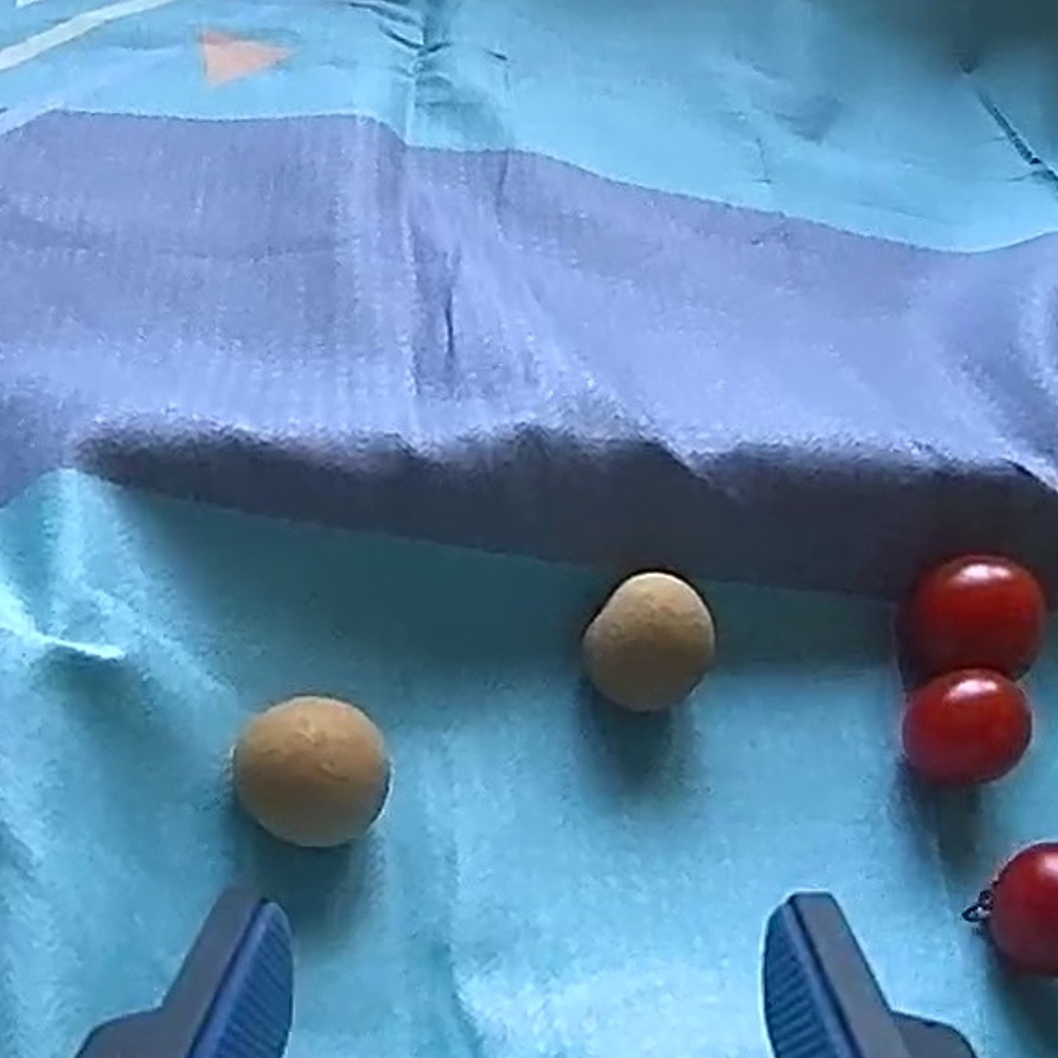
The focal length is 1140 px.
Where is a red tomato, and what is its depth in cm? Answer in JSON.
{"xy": [967, 722], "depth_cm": 22.4}
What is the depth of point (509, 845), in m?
0.209
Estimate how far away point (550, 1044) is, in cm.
18.5
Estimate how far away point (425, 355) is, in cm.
24.5
